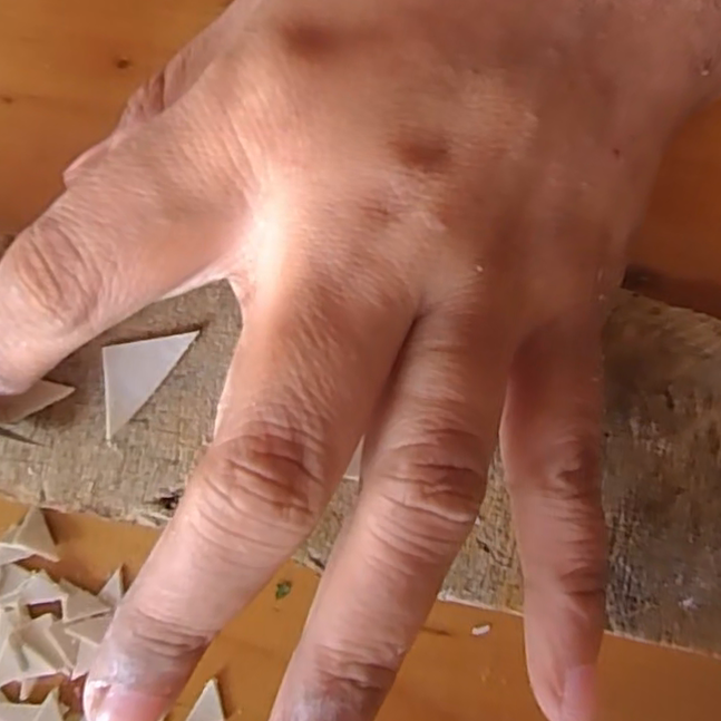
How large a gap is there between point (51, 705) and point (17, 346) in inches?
2.91

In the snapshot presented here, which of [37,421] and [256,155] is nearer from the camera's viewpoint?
[256,155]

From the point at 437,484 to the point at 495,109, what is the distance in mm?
54

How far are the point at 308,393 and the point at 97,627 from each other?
0.261 ft

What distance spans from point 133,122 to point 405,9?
61 mm

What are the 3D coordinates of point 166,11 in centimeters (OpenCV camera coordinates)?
(-4.5, -8.2, 16.1)

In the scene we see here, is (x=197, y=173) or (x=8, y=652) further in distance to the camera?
(x=8, y=652)

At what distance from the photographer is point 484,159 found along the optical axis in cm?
10.0

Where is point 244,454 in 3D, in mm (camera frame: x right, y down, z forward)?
(-15, 12, 90)

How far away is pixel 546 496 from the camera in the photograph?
106 millimetres

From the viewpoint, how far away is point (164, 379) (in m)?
0.133

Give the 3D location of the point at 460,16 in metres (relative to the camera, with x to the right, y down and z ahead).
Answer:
(0.014, -0.050, 0.099)

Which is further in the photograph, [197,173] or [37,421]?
[37,421]

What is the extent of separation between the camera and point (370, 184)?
0.316 ft

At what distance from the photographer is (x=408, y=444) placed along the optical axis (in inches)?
3.67

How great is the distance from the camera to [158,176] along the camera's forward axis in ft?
0.319

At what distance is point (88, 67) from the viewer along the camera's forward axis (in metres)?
0.159

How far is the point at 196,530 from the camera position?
0.092 meters

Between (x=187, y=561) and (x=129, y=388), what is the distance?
0.048 meters

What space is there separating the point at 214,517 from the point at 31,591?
7.0 cm

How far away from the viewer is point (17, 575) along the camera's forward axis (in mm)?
139
